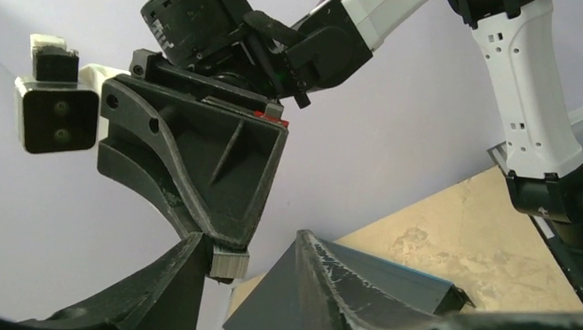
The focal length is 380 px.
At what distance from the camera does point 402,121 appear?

0.771 m

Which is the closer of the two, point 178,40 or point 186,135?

point 186,135

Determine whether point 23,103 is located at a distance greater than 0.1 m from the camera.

yes

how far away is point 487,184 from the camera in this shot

0.733 m

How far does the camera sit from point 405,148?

0.800 m

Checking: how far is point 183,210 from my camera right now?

0.173 m

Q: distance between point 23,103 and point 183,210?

0.117 m

